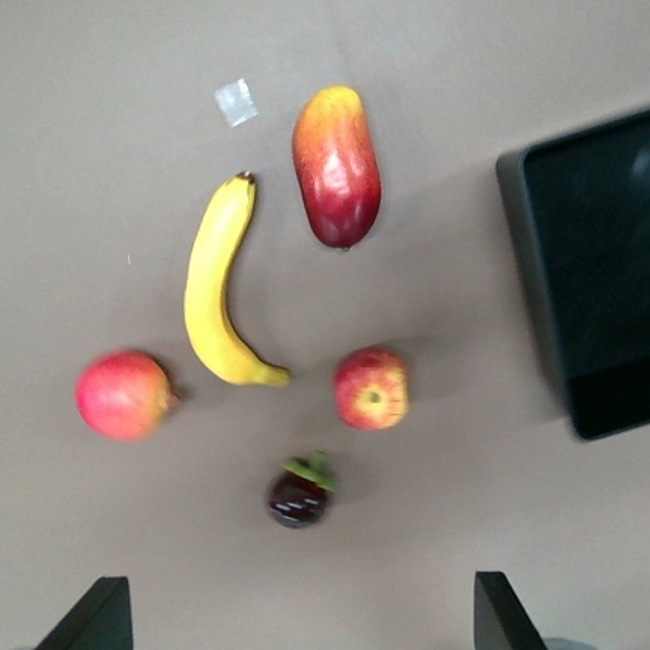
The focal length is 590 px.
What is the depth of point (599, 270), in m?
0.526
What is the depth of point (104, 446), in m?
0.577
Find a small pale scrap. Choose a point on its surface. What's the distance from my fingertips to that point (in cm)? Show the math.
Where the fingertips would meet: pixel (306, 588), depth ≈ 16.4 cm
Small pale scrap: pixel (236, 101), depth ≈ 46.9 cm
Forward = object depth − fingertip depth = 46.9 − 16.4 = 30.5 cm
Right of the fingertips ≈ -7.5 cm
Down from the fingertips ≈ -27.7 cm
Straight-line distance = √(forward² + right² + down²) = √(30.5² + (-7.5)² + (-27.7)²) = 41.9 cm
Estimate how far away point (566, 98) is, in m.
0.474
